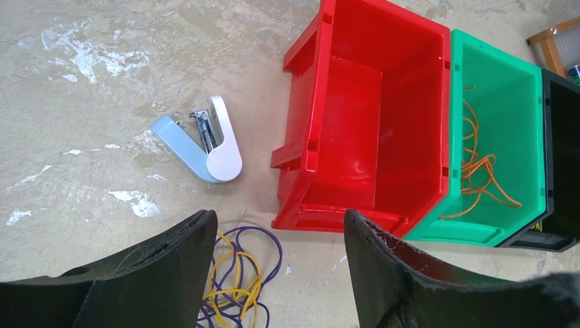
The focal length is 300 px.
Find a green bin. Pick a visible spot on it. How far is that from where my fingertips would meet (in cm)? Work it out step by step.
Where the fingertips would meet: pixel (278, 216), depth ≈ 14.8 cm
Green bin: pixel (504, 99), depth ≈ 30.4 cm
Ahead = object depth - fingertip depth = 30.4 - 14.8 = 15.6 cm
Right of the fingertips ≈ 22.8 cm
Down from the fingertips ≈ -9.6 cm
Total distance = √(ahead² + right² + down²) = √(15.6² + 22.8² + (-9.6)²) = 29.2 cm
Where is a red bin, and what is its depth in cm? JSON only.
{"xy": [361, 158], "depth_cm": 28.8}
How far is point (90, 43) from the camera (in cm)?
21.2
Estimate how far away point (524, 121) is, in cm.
28.4
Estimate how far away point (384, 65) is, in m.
0.294
